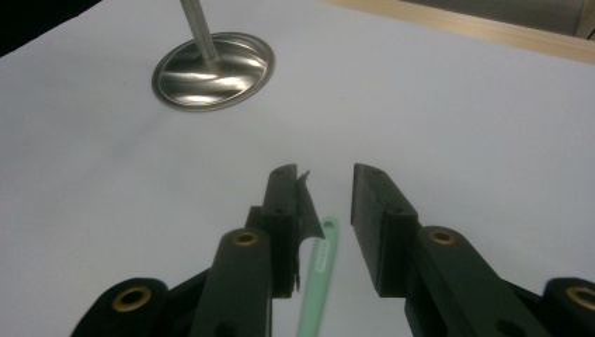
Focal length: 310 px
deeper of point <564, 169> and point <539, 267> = point <564, 169>
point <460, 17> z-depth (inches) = 17.3
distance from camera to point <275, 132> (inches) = 12.0
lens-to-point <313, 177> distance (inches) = 10.7
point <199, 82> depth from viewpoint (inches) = 13.6
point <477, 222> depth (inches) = 9.4
